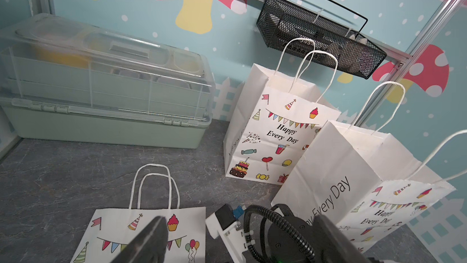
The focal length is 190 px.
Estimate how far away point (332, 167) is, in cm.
34.2
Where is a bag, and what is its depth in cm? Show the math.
Pixel: (270, 135)
Opposite edges: (257, 180), (313, 50)
Span in pixels = √((313 - 257)² + (180 - 50)²) = 142 px
Physical span ≈ 36.9 cm
Distance from the camera = focal length · physical span / span in pixels = 190 · 36.9 / 142 = 49.4 cm
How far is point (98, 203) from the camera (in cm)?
37.0
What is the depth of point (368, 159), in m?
0.449
